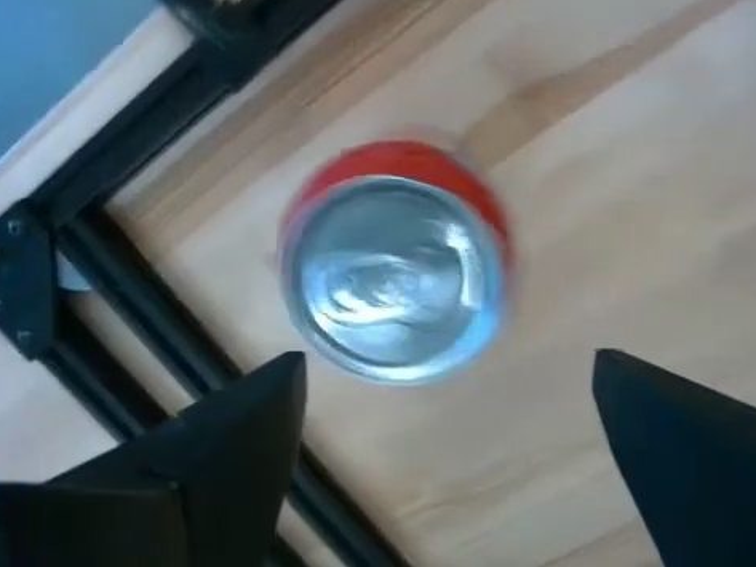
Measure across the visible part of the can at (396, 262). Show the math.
Actual span ≈ 5.7 cm
Edge pixels: (280, 262), (509, 262)
Span in pixels = 509 − 280 = 229 px
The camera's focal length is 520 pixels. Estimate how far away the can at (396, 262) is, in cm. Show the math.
Distance = focal length × actual span ÷ span in pixels = 520 × 5.7 ÷ 229 = 12.9 cm
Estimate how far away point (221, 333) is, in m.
0.273
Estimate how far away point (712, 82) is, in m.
0.217
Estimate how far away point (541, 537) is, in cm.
29.7
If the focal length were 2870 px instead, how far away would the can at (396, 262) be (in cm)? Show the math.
Distance = focal length × actual span ÷ span in pixels = 2870 × 5.7 ÷ 229 = 71.4 cm
